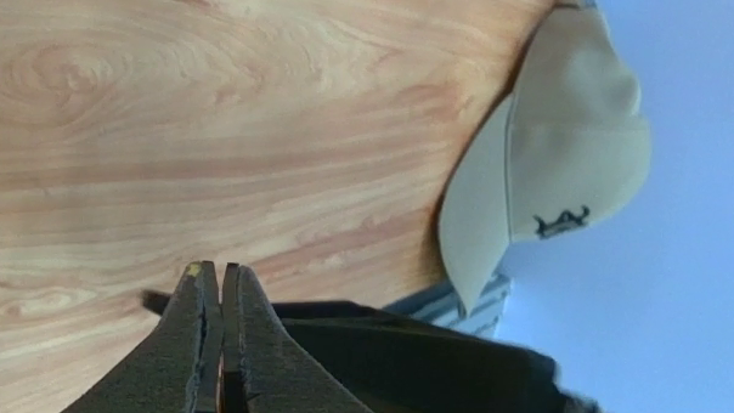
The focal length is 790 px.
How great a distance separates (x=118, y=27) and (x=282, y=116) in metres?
0.13

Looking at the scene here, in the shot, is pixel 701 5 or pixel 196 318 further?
pixel 701 5

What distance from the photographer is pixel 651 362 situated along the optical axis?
785 mm

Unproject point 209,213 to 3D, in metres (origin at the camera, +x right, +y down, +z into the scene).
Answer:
(-0.076, 0.003, 0.371)

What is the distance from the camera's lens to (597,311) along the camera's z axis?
80.0 centimetres

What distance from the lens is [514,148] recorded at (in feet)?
2.09

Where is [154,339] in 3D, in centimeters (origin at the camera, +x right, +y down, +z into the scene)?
(-2.8, 1.7, 10.1)

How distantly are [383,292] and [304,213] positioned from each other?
0.16m

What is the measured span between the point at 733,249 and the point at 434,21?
397 millimetres

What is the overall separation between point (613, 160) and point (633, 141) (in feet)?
0.07

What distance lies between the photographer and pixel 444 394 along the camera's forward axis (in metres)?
0.21

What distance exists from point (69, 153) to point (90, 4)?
0.184 ft

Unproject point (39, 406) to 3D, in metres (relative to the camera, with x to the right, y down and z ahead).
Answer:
(-0.137, 0.085, 0.316)

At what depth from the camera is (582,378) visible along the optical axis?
31.99 inches

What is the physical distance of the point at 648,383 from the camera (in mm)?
788

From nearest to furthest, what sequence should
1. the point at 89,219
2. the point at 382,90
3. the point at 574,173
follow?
1. the point at 89,219
2. the point at 382,90
3. the point at 574,173

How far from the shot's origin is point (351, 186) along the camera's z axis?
0.49 meters

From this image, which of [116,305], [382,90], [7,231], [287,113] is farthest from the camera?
[382,90]

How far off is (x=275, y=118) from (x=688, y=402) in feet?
1.82

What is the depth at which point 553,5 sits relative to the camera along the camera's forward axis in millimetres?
683

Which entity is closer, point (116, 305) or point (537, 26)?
point (116, 305)

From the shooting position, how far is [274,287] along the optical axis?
1.478 feet

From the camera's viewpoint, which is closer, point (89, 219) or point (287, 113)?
point (89, 219)
